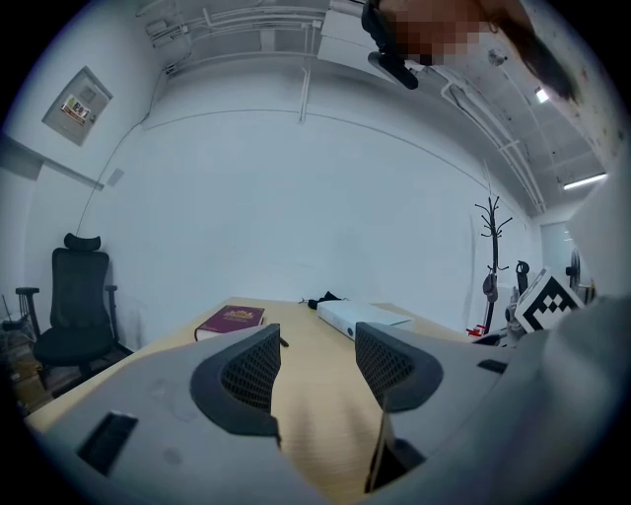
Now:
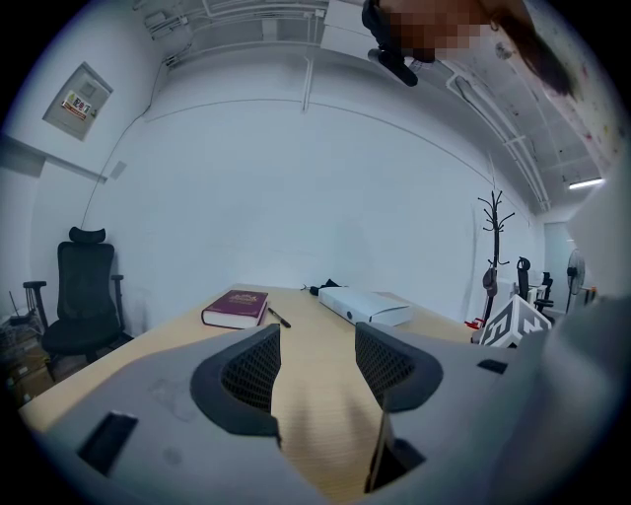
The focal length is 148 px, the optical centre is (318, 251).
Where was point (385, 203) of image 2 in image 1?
[382, 213]
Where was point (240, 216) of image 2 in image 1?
[235, 228]
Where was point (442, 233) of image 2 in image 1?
[440, 241]
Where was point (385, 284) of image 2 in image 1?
[385, 295]
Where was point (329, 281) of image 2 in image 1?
[328, 294]
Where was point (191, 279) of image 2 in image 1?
[186, 292]
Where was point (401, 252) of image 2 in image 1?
[400, 261]
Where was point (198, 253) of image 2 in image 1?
[193, 265]
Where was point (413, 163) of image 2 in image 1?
[409, 172]
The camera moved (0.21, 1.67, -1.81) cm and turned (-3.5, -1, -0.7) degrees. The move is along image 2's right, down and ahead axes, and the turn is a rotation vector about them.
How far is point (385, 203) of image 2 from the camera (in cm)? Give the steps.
Same point in image 1: (382, 213)
Lens distortion: small
Without the rotation = (382, 213) rotated by (3.5, 1, 0.7) degrees = (387, 204)
Disparity in x = 387 - 385 = 2 px, too small to triangulate
Depth by eye ≈ 93.7 cm
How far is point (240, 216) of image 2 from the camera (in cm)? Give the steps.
Same point in image 1: (235, 228)
Lens distortion: too large to triangulate
Depth by eye ≈ 81.0 cm
